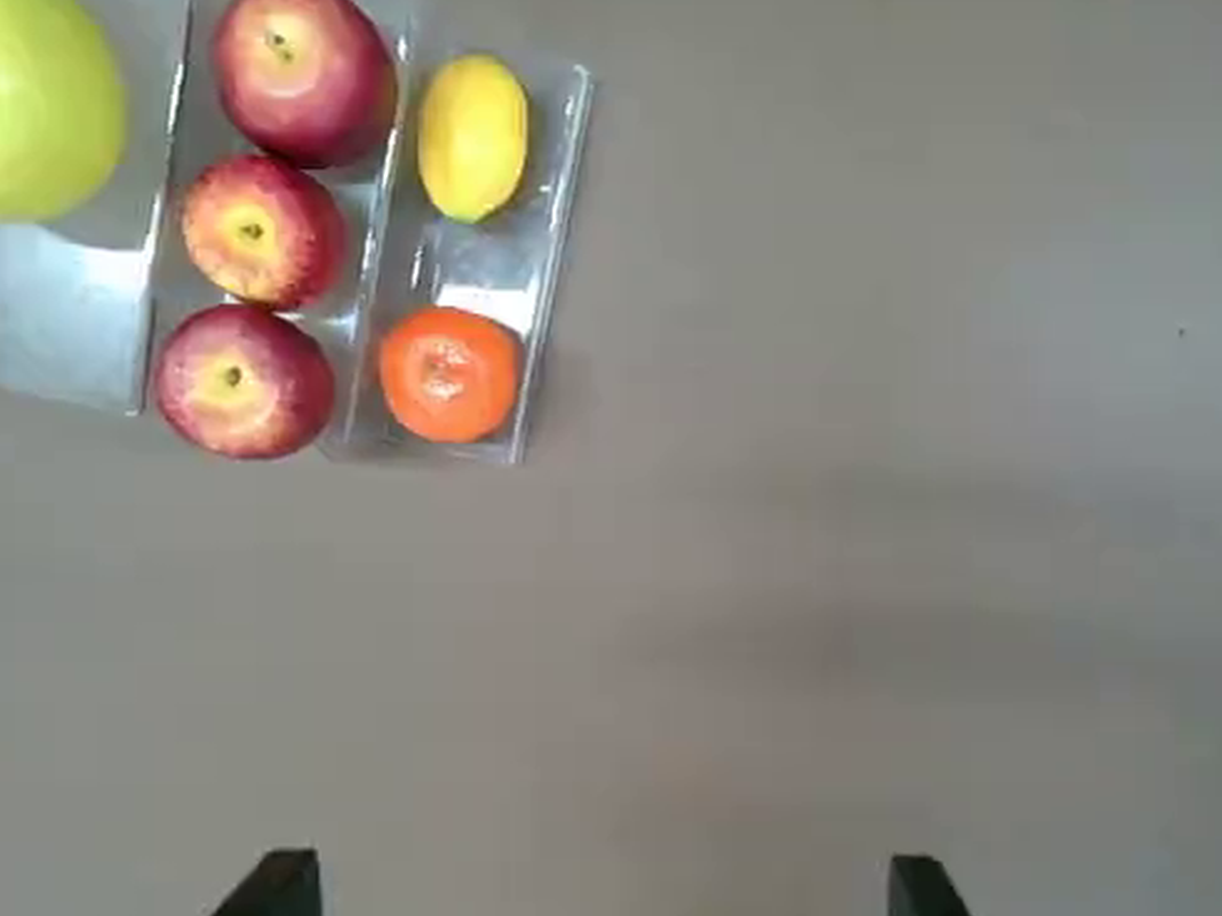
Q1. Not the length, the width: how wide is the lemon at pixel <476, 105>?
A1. Around 5.5cm, I'd say.

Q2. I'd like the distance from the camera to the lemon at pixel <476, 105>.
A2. About 49.2cm.

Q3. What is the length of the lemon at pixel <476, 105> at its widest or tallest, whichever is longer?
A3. Around 8.2cm long.

